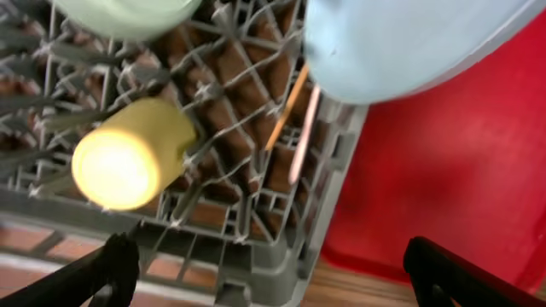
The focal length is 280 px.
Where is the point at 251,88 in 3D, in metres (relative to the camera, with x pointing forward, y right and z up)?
(0.281, -0.023, 0.067)

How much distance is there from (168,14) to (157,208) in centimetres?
19.1

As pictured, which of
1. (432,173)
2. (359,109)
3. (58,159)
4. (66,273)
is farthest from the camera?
(432,173)

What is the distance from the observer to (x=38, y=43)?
0.788ft

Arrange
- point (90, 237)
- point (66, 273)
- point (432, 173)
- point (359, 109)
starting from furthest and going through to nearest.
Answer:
1. point (432, 173)
2. point (90, 237)
3. point (359, 109)
4. point (66, 273)

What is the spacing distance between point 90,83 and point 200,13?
0.425ft

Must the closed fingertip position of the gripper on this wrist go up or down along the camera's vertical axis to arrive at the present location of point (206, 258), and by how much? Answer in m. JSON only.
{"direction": "down", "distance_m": 0.066}

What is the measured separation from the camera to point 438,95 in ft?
0.947

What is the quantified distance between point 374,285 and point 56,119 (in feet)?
1.211

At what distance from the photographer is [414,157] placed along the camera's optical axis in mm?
304

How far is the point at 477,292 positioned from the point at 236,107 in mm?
251

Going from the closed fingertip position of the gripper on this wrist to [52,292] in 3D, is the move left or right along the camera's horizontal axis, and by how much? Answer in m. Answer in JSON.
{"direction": "left", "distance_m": 0.048}

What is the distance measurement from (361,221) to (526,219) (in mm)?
202

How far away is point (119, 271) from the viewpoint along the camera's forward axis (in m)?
0.084

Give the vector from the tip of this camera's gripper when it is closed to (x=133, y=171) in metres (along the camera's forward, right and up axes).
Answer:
(0.081, -0.089, 0.022)

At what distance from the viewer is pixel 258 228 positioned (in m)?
0.305

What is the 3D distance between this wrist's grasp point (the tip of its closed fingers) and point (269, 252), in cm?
21.1

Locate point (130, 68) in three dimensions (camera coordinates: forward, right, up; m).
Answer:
(0.184, -0.096, 0.058)

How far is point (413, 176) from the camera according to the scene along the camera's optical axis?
0.310 meters

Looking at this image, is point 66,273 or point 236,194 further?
point 236,194

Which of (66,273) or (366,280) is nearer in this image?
(66,273)

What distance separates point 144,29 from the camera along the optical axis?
24.1 centimetres

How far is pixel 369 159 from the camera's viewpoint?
0.994 feet

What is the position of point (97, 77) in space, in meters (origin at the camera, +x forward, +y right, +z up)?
(0.270, -0.173, 0.076)

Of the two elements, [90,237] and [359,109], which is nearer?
[359,109]

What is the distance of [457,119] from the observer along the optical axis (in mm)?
296

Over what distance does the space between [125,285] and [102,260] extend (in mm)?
17
